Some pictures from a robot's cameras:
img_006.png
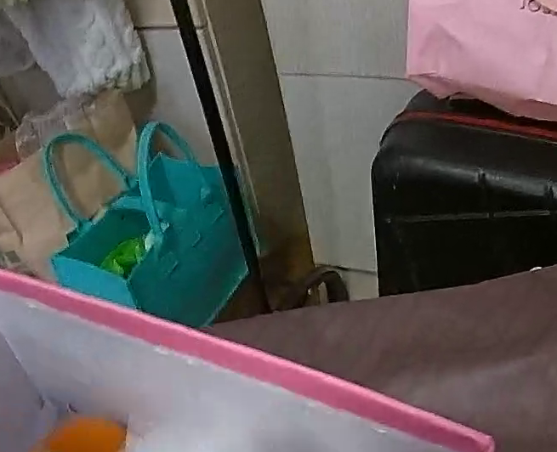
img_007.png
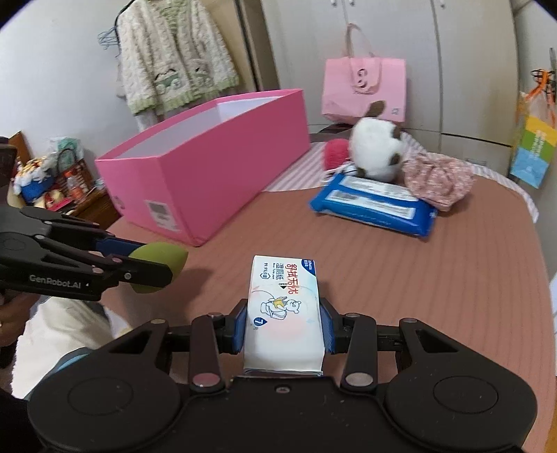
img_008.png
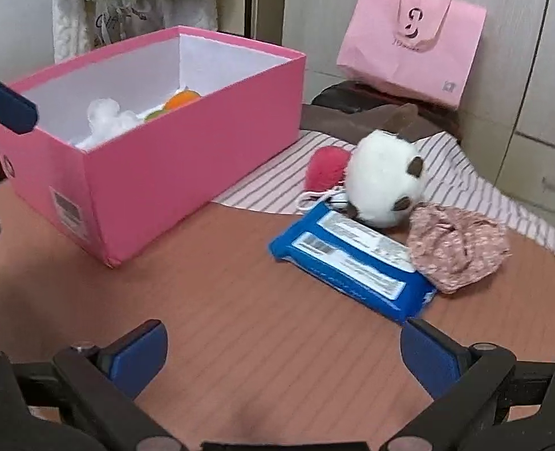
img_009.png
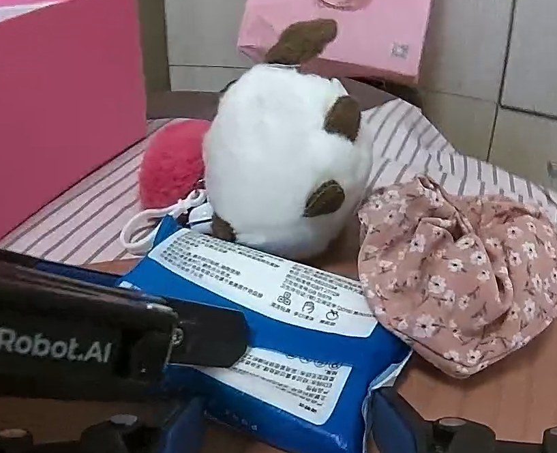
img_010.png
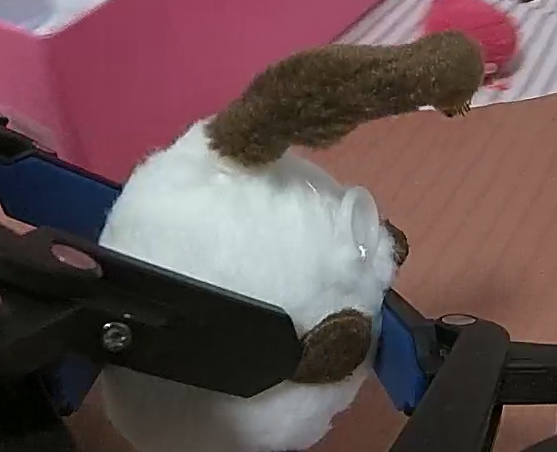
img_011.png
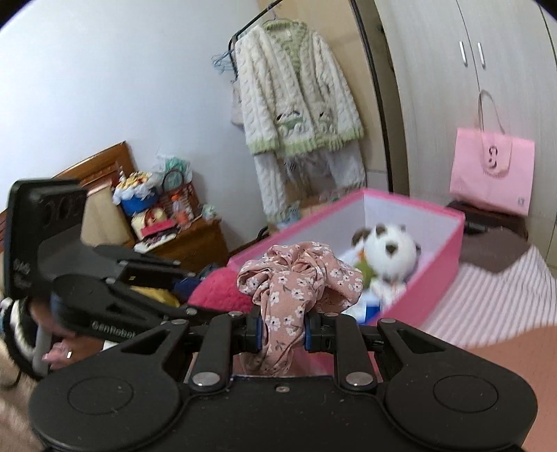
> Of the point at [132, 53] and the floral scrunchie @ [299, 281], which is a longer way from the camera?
The point at [132, 53]
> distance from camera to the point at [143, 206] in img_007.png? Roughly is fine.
11 inches
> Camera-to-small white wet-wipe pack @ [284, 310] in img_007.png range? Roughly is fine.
5 inches
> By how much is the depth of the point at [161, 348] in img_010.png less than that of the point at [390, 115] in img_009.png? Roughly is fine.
14 inches
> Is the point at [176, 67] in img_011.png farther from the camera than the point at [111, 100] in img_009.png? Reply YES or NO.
YES
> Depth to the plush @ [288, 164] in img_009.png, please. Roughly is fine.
7 inches
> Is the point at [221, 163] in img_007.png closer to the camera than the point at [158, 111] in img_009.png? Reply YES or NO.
YES
